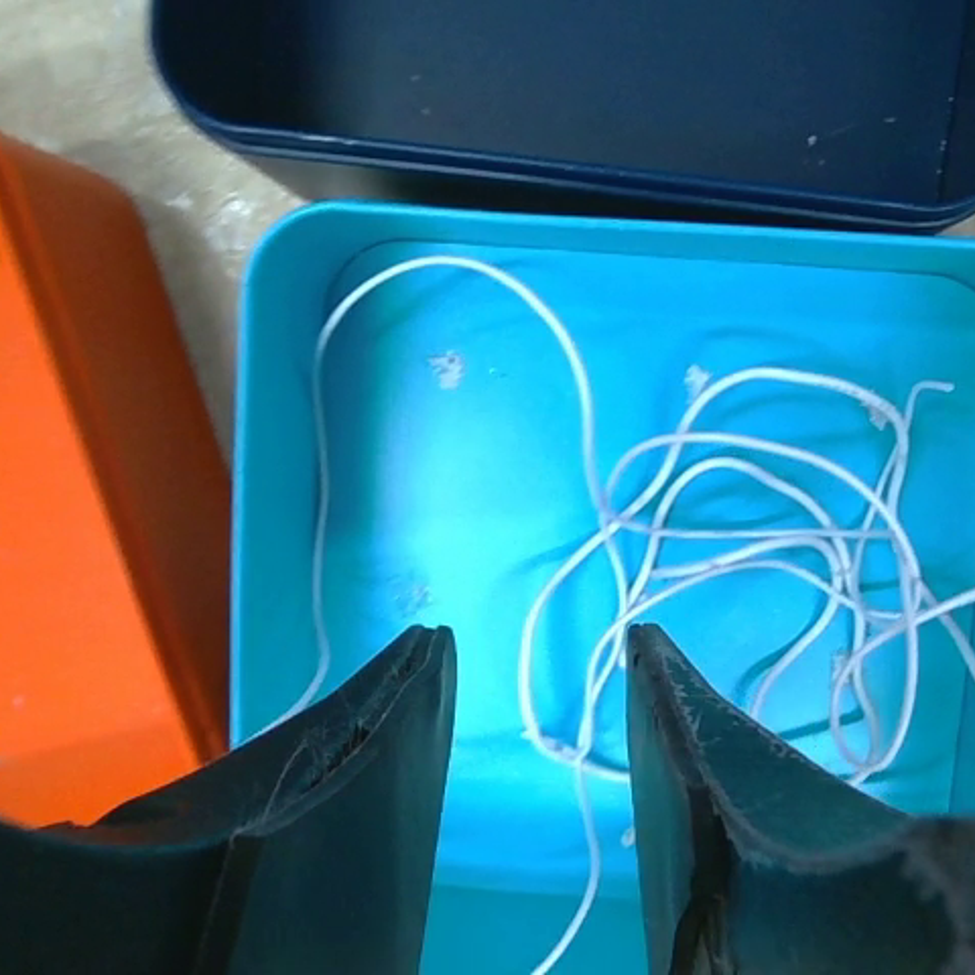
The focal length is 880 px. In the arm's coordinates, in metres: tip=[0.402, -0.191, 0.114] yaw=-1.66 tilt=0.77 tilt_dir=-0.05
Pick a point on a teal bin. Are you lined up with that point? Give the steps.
Teal bin: pixel (687, 303)
Going straight down, the gripper lands at: (566, 568)
Gap right in the picture: about 0.032 m
Gap up in the picture: about 0.071 m
Picture right, in the arm's axes = (cos(yaw), sin(yaw)) = (cos(-1.66), sin(-1.66)) = (-0.089, -0.996)
Picture up, in the arm's axes = (-sin(yaw), cos(yaw)) = (0.996, -0.089)
Move = gap right * picture right + gap up * picture up = 0.032 * (-0.089, -0.996) + 0.071 * (0.996, -0.089) = (0.068, -0.038) m
Goal = tip + move = (0.402, -0.191) + (0.068, -0.038) = (0.470, -0.229) m
Length of the move = sqrt(0.068^2 + (-0.038)^2) = 0.078 m
Lined up (within 0.02 m)? 0.078 >= 0.02, so no
